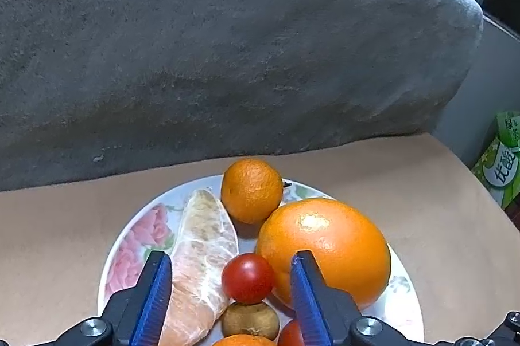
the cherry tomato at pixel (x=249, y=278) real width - 25mm
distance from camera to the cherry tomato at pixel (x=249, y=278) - 160mm
